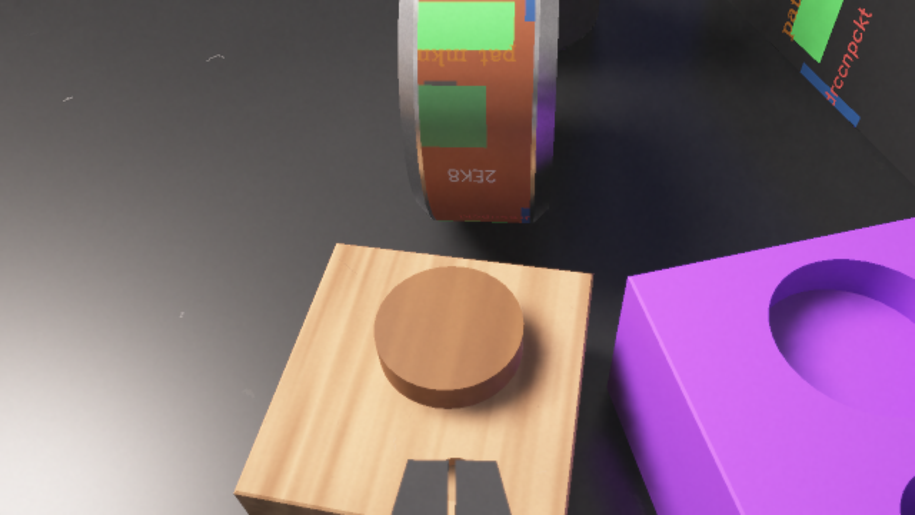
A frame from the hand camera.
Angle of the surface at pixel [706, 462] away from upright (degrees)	1
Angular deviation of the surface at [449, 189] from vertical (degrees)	9
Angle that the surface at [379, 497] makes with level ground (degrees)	0
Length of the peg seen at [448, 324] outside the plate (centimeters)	0.7
